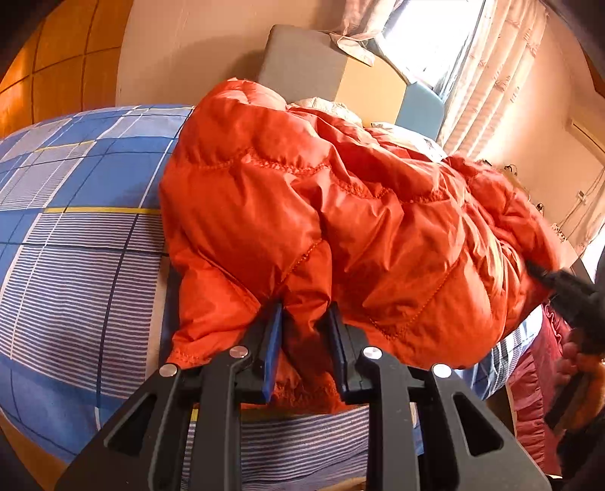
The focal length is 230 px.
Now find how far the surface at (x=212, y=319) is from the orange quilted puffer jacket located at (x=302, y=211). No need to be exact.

approximately 68 millimeters

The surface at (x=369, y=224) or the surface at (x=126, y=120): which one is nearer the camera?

the surface at (x=369, y=224)

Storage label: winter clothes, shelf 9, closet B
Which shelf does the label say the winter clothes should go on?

The label says they go on shelf 9.

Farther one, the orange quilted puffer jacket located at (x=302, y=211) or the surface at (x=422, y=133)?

the surface at (x=422, y=133)

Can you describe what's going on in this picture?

A gripper's dark jaws are at a puffy, quilted orange-red item over a bed with a blue plaid cover. Another dark gripper-like tool, held by a hand, is at the item's right side. Behind them are pale walls and a bright window with curtains.

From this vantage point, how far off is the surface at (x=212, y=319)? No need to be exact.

approximately 104 millimeters

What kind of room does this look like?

It looks like a bedroom, with a bed and a curtained window.

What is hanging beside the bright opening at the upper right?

It's a light-coloured patterned curtain.

